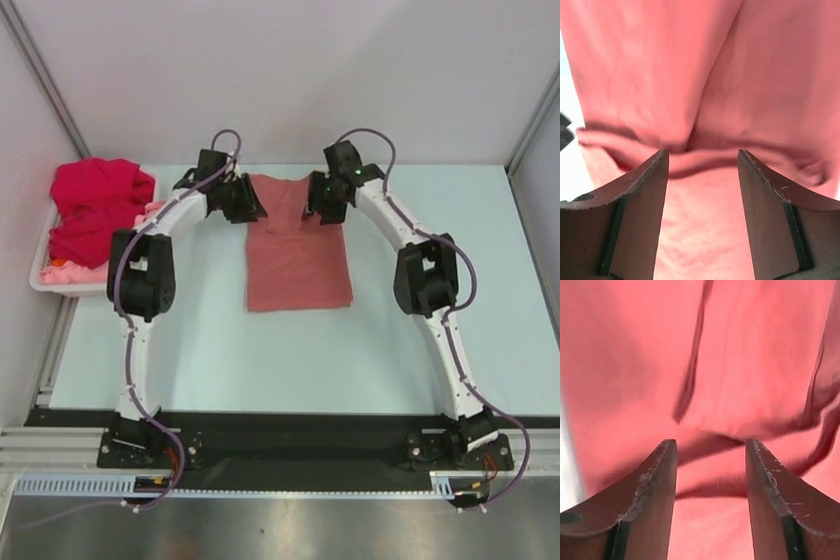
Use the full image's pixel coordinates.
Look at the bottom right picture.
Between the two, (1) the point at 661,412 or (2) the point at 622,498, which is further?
(1) the point at 661,412

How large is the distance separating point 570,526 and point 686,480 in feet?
0.452

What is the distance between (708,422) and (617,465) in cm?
5.2

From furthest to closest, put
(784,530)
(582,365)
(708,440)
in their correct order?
(708,440) → (582,365) → (784,530)

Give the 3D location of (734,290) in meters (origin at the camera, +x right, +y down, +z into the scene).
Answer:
(0.018, -0.070, 0.199)

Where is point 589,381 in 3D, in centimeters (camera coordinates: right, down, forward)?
(-5.1, -1.8, 17.2)

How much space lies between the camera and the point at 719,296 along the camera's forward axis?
195 mm

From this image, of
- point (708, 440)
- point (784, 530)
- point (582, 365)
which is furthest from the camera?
point (708, 440)

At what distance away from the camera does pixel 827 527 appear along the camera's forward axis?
66mm

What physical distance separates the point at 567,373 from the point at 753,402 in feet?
0.328

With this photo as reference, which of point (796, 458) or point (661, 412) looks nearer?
point (661, 412)

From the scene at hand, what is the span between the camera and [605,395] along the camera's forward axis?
178 millimetres

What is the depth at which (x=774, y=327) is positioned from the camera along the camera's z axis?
0.697 ft

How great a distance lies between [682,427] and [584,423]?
0.049 metres

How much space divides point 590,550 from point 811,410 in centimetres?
21.4

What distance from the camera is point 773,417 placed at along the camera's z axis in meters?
0.221

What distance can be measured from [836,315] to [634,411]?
151 millimetres

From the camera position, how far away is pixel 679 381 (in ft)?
0.636

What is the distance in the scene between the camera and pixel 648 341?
18.2 cm

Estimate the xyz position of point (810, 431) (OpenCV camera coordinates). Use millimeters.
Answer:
(72, 7, 242)

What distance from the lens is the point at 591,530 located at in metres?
0.065

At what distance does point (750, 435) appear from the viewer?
217mm

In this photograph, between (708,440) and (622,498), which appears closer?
(622,498)
